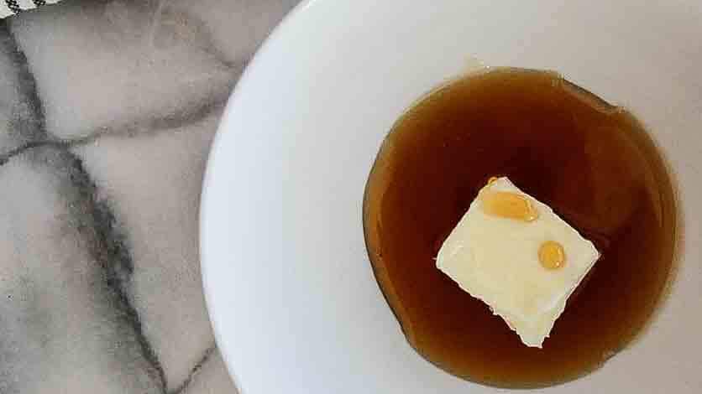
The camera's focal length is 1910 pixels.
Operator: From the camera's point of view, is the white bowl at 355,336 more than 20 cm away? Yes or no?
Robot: yes
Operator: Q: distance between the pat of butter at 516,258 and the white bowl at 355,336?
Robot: about 4.4 cm
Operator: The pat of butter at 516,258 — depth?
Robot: about 46.9 cm
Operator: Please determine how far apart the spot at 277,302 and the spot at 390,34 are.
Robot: about 7.0 cm
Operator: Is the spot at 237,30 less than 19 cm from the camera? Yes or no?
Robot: no
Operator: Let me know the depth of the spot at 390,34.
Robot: about 46.4 cm
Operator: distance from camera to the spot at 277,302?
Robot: about 45.9 cm
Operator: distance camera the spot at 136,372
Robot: about 48.4 cm
